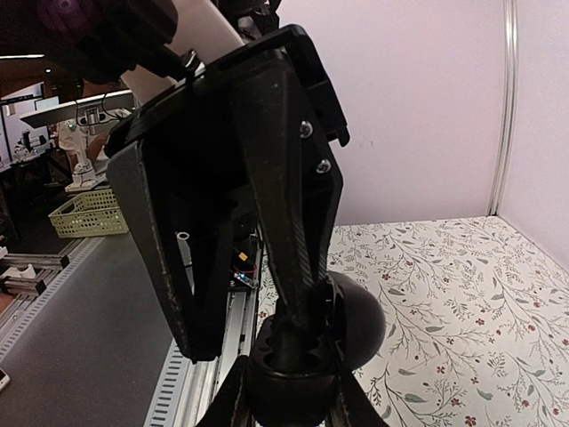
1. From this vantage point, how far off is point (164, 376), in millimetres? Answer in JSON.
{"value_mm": 365}
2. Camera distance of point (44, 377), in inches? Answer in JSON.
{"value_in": 12.8}
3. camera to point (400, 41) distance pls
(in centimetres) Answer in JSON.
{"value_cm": 64.4}
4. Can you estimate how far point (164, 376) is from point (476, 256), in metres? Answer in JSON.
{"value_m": 0.668}
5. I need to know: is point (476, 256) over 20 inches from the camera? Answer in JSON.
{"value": true}
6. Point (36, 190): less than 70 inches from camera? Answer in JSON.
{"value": false}
